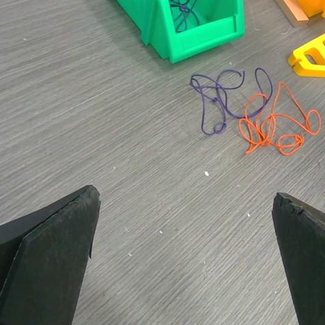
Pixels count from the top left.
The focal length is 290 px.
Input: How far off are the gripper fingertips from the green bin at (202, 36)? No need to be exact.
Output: ~26cm
